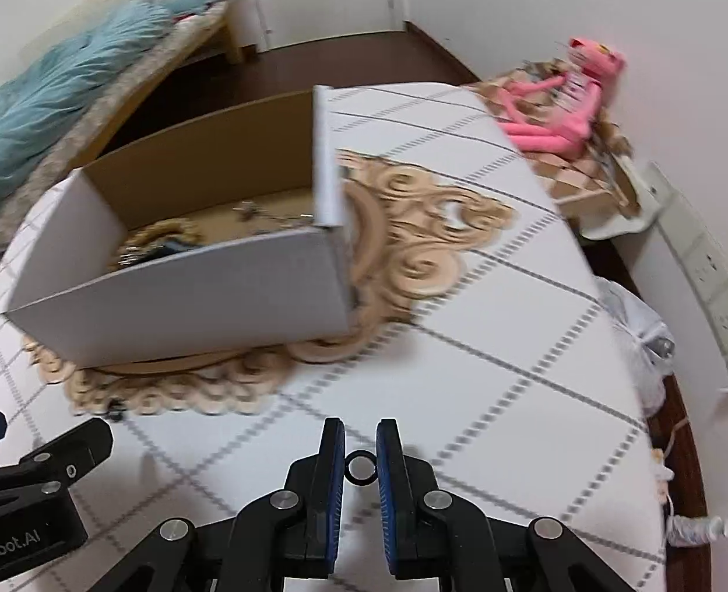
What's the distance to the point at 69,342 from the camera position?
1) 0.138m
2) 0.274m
1) 0.138m
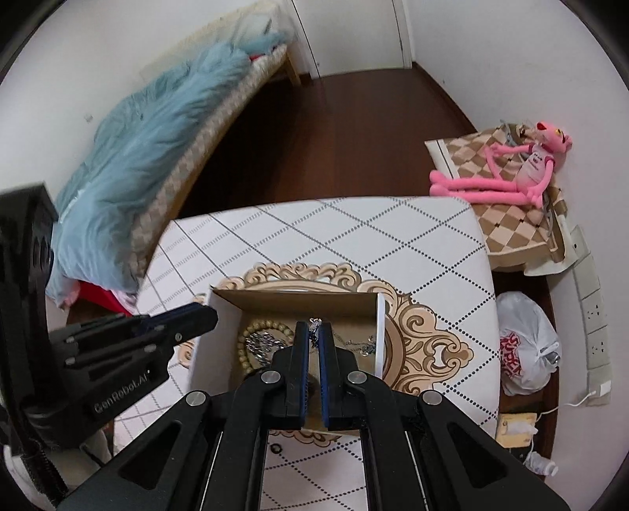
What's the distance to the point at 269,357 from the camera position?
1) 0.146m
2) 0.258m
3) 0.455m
2) 0.258m
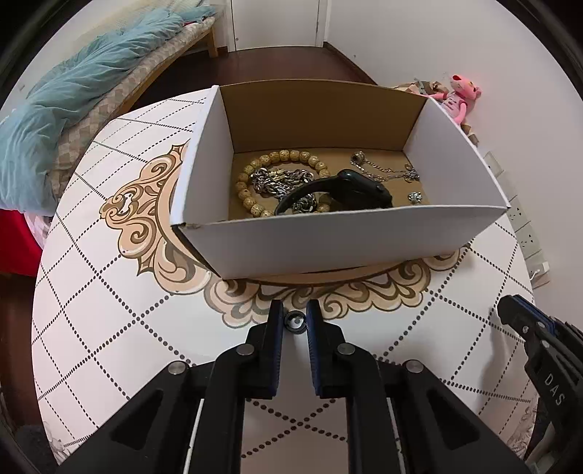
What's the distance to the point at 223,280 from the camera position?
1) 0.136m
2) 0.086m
1) 0.136m
